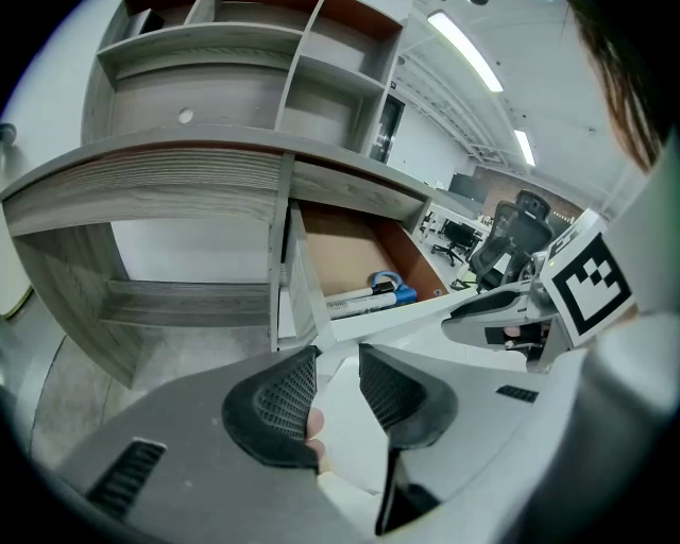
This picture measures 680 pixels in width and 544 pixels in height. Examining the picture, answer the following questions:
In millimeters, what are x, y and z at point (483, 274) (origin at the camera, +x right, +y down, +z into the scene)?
(1186, 43, 1053)

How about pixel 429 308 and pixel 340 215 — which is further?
pixel 340 215

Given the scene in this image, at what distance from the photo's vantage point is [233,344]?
575 mm

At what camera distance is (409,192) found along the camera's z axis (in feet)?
0.692

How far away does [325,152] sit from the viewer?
0.106 m

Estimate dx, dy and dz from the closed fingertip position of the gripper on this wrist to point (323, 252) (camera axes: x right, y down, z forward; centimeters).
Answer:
(-3.0, -7.8, 11.8)

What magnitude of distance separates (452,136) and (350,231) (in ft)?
17.138

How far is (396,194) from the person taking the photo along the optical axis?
0.675 feet

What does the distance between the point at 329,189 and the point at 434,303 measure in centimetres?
16.7

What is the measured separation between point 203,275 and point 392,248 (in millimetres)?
528

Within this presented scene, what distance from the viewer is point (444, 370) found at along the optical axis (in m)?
0.063

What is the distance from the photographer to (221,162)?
11.0 centimetres

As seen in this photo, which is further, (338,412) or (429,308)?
(338,412)

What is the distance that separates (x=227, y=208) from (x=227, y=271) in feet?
1.235

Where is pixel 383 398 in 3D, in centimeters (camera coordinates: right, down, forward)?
(2.7, 7.8, 8.0)

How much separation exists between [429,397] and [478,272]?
60.85 inches

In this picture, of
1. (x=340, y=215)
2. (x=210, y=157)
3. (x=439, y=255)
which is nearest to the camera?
(x=210, y=157)

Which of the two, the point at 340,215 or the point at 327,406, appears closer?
the point at 340,215

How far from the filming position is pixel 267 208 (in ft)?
0.504

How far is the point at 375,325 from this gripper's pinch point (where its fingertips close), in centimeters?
2.3

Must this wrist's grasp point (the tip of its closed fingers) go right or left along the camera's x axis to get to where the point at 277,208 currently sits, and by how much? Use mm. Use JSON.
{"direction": "left", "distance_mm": 72}

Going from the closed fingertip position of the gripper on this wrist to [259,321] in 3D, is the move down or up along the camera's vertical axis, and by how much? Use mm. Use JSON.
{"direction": "down", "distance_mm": 98}

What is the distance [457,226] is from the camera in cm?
213.9

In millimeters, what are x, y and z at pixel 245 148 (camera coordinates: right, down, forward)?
(-82, -108, 111)

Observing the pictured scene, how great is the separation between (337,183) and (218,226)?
0.359 m

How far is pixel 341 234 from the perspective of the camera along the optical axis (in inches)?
10.41

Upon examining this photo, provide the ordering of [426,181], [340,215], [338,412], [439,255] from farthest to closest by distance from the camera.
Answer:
[426,181] → [439,255] → [338,412] → [340,215]
